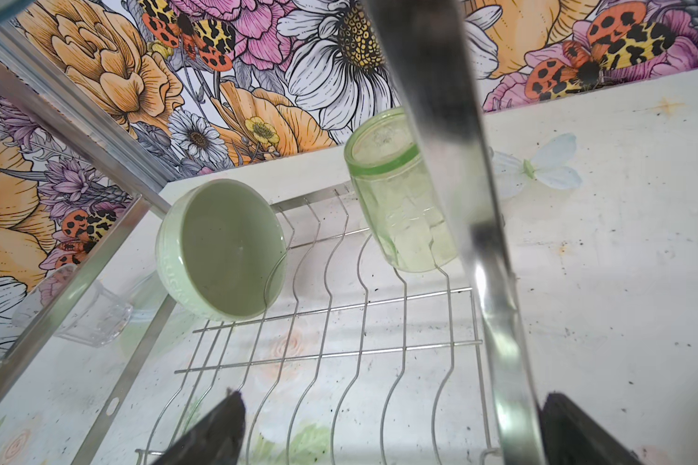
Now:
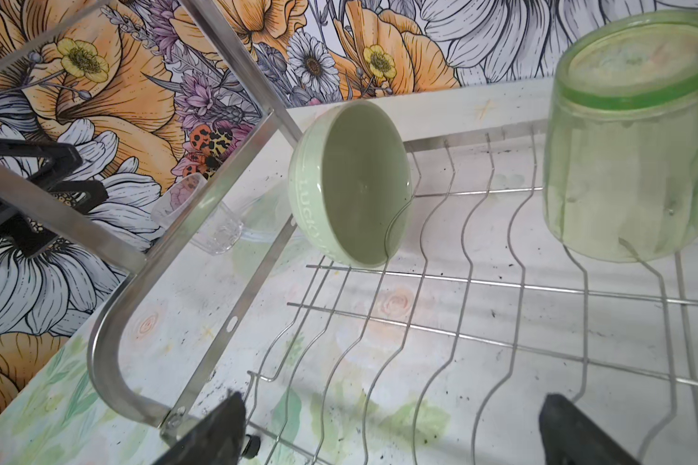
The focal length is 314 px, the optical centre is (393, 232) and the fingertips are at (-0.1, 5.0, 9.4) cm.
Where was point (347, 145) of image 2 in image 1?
[212, 216]
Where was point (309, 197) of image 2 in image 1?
[173, 269]
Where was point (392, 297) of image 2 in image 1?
[270, 339]
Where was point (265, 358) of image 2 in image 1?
[153, 432]
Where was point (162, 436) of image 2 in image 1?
out of view
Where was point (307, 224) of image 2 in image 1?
[176, 293]
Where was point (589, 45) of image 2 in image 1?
[365, 131]
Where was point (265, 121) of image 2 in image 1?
[136, 204]
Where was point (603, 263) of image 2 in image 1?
[418, 274]
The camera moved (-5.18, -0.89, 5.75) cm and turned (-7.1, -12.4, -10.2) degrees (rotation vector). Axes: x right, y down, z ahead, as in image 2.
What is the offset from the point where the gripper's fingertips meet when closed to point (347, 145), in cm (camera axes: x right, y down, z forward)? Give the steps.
Match in image 1: (212, 216)
Lens distortion: small
Corrected for the turn = (212, 216) rotated by (7.1, 12.4, 10.2) degrees = (299, 156)
Shift in x = 299 - 347 = -48 px
Pixels from centre = 299 - 393 = -94 px
Depth = (focal length * move right - pixels from centre * move ahead) / shift = (314 * (-5.18) - (-94) * 5.75) / (-48) = (-1626.52 - (-540.5)) / (-48) = -1086.02 / (-48) = 22.6 cm
Right of the camera ≈ -3.3 cm
Down from the camera ≈ -5.9 cm
From the fingertips = (right, down, depth) - fingertips = (-3.3, -5.9, 22.6) - (-0.1, 5.0, 9.4) = (-3.2, -10.9, 13.2) cm
If I closed now, would that point be between the fingertips? no
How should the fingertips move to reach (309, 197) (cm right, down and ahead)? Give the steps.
Match in image 1: (173, 269)
Lens distortion: small
Corrected for the turn = (173, 269) rotated by (7.1, 12.4, 10.2) degrees = (263, 199)
Shift in x = 263 - 309 = -46 px
Pixels from centre = 263 - 393 = -130 px
Depth = (focal length * move right - pixels from centre * move ahead) / shift = (314 * (-5.18) - (-130) * 5.75) / (-46) = (-1626.52 - (-747.5)) / (-46) = -879.02 / (-46) = 19.1 cm
Right of the camera = (x - centre x) * depth / focal length = (309 - 393) * 19.1 / 314 = -5.1 cm
Down from the camera = (y - centre y) * depth / focal length = (197 - 232) * 19.1 / 314 = -2.1 cm
From the fingertips = (right, down, depth) - fingertips = (-5.1, -2.1, 19.1) - (-0.1, 5.0, 9.4) = (-5.0, -7.1, 9.7) cm
If I closed now, would that point be between the fingertips? no
